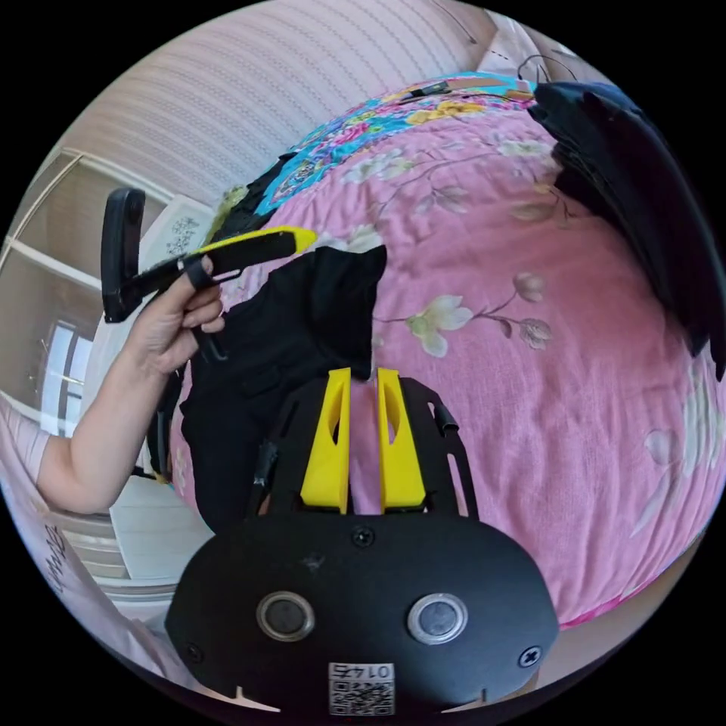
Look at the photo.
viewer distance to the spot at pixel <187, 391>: 0.558 meters
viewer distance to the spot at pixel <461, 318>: 0.166 meters
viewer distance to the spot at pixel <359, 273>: 0.241 meters
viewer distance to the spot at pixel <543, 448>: 0.112 meters
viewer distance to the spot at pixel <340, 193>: 0.321 meters
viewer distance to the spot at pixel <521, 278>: 0.144 meters
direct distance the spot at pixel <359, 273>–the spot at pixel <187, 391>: 0.671 meters
